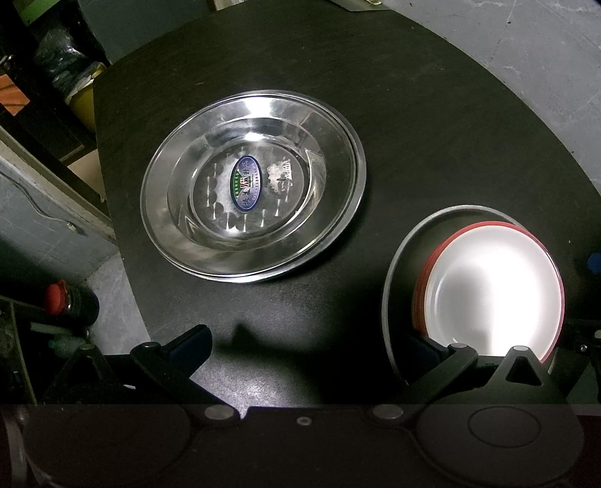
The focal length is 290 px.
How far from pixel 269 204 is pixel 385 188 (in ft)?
0.300

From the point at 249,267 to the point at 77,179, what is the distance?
41.67 inches

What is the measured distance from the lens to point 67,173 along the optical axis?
29.55 inches

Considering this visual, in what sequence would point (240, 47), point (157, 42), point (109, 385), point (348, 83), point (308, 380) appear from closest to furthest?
point (109, 385), point (308, 380), point (348, 83), point (240, 47), point (157, 42)

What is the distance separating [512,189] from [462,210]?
0.126m

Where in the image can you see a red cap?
(55, 299)

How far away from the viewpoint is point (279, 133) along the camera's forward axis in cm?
22.8

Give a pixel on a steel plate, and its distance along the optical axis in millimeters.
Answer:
(254, 179), 221 millimeters

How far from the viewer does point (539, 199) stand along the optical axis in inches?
8.16

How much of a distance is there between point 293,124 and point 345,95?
0.082 metres

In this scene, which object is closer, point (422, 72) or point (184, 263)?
point (184, 263)

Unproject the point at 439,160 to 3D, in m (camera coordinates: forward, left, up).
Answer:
(0.226, -0.123, 0.076)

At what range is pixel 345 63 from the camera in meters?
0.283

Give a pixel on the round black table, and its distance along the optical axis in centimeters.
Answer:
(435, 122), 24.3 centimeters

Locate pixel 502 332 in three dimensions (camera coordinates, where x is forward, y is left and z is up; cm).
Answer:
(13.2, -11.9, -5.0)

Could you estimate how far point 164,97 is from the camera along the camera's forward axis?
11.25 inches

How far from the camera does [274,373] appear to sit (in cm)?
17.5

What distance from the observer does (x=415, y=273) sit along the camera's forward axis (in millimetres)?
148

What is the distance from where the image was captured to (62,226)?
760 mm

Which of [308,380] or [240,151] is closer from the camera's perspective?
[308,380]
